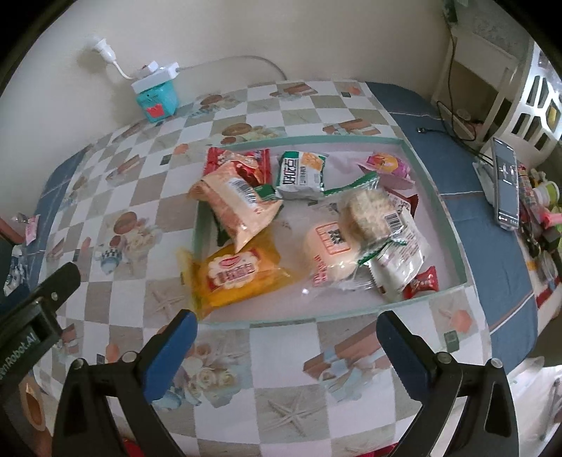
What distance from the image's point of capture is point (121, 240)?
0.26m

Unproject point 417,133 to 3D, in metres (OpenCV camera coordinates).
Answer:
(0.266, -0.229, 0.330)

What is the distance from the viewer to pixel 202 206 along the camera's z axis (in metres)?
0.24

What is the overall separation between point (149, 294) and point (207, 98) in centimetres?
46.2

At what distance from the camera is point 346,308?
210 mm

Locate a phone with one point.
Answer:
[506,183]

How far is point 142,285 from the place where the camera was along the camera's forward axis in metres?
0.23

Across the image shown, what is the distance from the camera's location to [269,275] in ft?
0.62

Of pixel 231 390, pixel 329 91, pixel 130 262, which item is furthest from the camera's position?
pixel 329 91

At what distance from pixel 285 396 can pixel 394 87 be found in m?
0.71

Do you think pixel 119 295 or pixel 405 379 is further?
pixel 119 295

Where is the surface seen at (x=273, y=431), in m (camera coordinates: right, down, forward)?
(-0.011, 0.180, 0.156)

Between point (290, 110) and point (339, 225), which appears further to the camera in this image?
point (290, 110)

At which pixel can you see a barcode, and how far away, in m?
[243,191], 0.193 m

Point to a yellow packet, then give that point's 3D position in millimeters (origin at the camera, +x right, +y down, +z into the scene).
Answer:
[235, 274], at (-40, 22, 175)

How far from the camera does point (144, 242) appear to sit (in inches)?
10.11

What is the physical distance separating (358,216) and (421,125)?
36.8 centimetres

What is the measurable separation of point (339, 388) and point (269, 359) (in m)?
0.08

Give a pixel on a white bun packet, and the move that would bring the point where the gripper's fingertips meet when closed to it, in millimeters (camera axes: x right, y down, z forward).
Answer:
[327,250], offset (36, -34, 55)

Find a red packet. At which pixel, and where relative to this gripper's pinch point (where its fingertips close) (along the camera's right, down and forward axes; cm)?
(242, 160), offset (-5.2, -14.4, 11.9)

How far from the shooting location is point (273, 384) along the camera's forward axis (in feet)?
0.59

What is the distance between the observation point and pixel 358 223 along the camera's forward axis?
0.592ft
